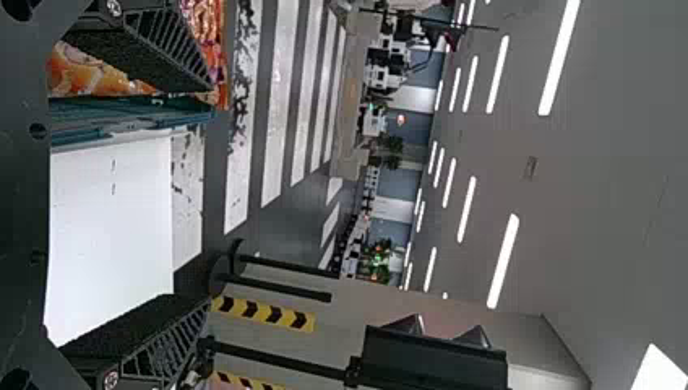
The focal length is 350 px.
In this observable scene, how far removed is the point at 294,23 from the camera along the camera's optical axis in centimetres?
335.7

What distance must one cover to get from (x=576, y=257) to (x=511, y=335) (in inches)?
31.44

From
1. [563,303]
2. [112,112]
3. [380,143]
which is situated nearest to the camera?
[112,112]

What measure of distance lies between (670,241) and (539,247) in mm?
1534

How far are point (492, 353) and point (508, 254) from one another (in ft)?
8.645

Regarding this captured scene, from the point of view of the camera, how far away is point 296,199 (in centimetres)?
463.4

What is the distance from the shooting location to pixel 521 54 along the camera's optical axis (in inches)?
194.80

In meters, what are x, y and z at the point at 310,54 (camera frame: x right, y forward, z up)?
(-0.388, 4.082, 1.615)

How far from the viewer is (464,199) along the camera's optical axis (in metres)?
6.823

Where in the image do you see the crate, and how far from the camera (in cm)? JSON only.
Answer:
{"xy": [130, 117], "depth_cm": 35.4}

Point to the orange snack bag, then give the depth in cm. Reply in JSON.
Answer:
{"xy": [90, 73], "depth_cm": 37.2}

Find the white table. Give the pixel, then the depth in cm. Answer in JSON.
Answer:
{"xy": [106, 236], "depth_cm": 53.1}

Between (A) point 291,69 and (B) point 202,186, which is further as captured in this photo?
(A) point 291,69

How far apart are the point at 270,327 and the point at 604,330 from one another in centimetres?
229.0

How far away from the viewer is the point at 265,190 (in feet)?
11.178

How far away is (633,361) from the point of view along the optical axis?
2003 mm

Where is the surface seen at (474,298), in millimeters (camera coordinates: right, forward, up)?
(1886, 5074, -1517)

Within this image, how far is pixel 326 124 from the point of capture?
18.999 feet

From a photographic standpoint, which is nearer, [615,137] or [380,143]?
[615,137]

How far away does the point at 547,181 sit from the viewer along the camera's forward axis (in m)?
3.471
